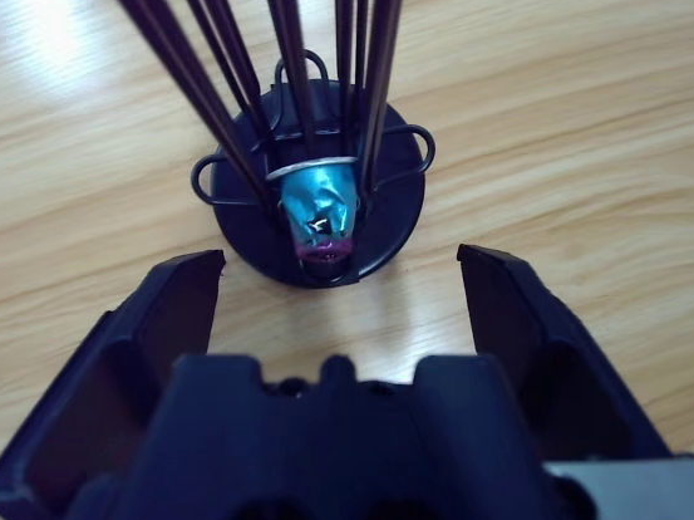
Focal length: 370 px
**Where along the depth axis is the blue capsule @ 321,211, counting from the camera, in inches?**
5.6 in

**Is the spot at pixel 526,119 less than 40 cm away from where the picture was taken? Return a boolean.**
true

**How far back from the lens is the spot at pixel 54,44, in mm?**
212 mm

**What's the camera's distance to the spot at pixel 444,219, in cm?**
19.8 cm

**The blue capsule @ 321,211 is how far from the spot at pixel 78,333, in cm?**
14.8 cm

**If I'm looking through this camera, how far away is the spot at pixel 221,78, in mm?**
208 mm

